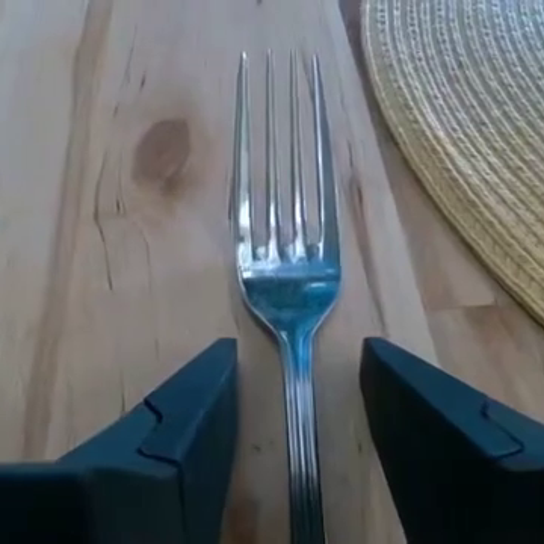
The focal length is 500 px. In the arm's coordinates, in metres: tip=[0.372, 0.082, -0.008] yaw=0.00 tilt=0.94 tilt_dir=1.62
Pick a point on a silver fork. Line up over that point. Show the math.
Silver fork: pixel (290, 284)
Going straight down, the gripper lands at: (304, 357)
Offset right in the image ≈ -0.003 m
Offset up in the image ≈ 0.017 m
Image right, in the arm's axes = (cos(yaw), sin(yaw)) = (cos(0.00), sin(0.00)) = (1.000, 0.000)
Image up, in the arm's axes = (-sin(yaw), cos(yaw)) = (0.000, 1.000)
Move = offset right × image right + offset up × image up = -0.003 × (1.000, 0.000) + 0.017 × (0.000, 1.000) = (-0.003, 0.017) m
Target = tip + move = (0.372, 0.082) + (-0.003, 0.017) = (0.369, 0.099) m
Distance to move = √((-0.003)² + 0.017²) = 0.017 m
Lined up already (within 0.02 m)? 0.017 < 0.02, so yes
